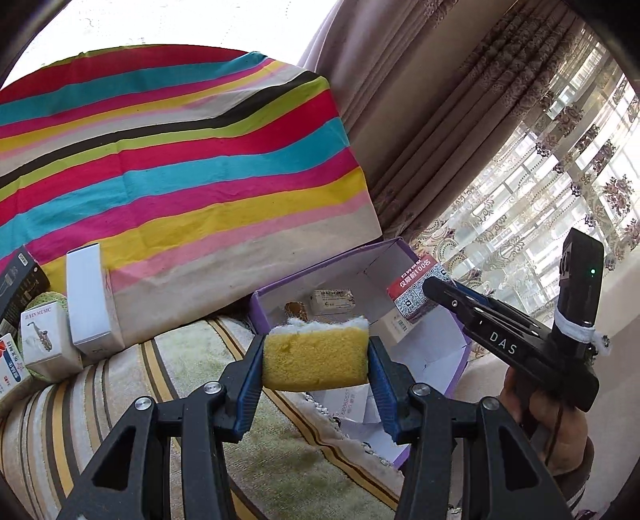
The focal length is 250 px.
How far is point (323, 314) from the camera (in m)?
0.39
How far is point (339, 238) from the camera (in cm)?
35.1
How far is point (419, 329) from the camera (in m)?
0.45
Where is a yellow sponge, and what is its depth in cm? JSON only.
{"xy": [305, 356], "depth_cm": 9.8}
